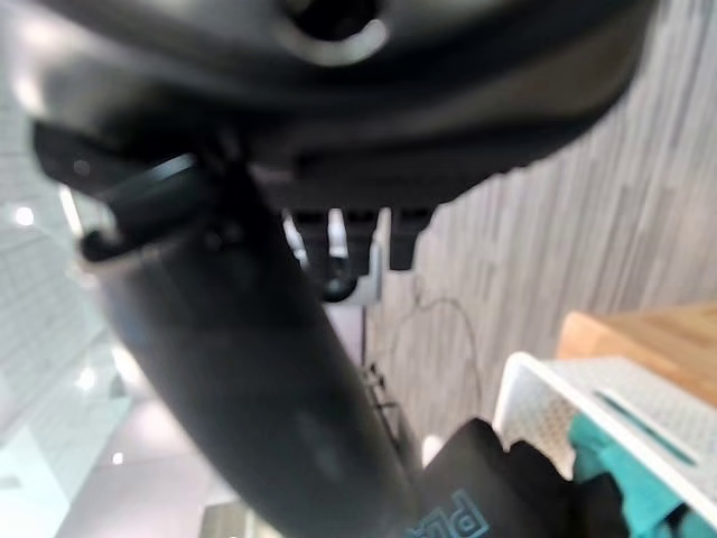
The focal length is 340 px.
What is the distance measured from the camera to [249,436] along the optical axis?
82 mm

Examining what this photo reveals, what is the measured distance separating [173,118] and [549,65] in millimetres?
70

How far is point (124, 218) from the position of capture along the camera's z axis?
0.068 metres

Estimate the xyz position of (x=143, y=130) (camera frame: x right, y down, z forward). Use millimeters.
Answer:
(-40, -28, 63)

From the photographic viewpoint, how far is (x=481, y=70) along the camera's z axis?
6.0 centimetres

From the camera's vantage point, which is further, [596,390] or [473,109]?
[596,390]

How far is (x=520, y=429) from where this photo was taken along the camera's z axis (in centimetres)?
47.8

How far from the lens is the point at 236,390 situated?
0.077 metres

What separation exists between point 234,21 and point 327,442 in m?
0.092

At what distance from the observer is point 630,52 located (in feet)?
0.213

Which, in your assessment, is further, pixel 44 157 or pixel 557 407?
pixel 557 407

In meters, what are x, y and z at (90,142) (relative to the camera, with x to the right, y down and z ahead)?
(-0.051, -0.026, 0.064)

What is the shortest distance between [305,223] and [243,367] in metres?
0.064

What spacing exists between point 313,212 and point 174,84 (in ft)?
0.202

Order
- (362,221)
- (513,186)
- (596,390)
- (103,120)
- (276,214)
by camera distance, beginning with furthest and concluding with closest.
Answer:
(513,186), (596,390), (362,221), (276,214), (103,120)

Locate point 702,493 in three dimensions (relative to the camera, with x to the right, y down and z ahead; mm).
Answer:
(256, 158, 243)

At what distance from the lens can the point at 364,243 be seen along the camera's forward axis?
140mm

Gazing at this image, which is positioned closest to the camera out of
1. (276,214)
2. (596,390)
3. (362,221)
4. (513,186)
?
(276,214)

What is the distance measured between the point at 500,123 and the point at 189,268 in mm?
68

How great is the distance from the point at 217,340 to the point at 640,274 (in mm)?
1187

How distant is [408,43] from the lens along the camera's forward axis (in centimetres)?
5.7

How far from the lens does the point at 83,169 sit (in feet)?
0.218
